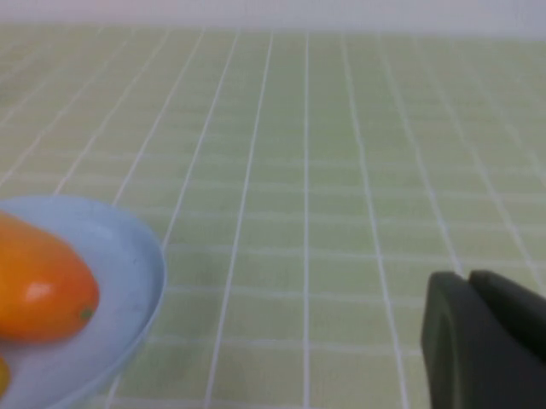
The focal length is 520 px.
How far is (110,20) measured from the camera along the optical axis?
0.742 metres

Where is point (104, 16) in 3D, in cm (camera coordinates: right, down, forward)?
(-23.7, -28.3, 74.1)

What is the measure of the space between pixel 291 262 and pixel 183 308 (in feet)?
0.262

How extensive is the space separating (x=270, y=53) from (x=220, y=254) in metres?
0.391

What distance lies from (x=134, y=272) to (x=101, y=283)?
0.020 m

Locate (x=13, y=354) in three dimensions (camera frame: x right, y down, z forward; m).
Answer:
(-0.139, 0.075, 0.282)

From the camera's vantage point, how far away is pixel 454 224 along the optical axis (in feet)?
1.286

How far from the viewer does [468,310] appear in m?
0.096

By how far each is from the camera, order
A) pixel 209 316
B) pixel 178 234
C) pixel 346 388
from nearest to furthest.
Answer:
pixel 346 388 → pixel 209 316 → pixel 178 234

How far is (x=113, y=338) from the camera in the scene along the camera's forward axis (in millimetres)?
291

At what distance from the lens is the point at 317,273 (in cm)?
34.5

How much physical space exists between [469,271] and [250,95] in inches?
12.31

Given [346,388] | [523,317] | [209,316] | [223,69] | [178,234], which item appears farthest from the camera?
[223,69]

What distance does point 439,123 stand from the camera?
52.3 centimetres

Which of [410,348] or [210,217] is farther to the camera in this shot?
[210,217]

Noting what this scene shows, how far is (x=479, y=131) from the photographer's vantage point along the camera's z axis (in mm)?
513

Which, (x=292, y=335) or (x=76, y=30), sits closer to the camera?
(x=292, y=335)

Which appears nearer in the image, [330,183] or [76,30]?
[330,183]

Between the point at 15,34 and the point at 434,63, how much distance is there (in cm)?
54.0

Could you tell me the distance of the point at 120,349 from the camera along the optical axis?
0.285 metres

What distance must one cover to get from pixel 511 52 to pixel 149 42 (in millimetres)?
475

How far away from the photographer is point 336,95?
57.2 centimetres

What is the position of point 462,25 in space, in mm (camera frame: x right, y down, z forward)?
(271, -270, 741)
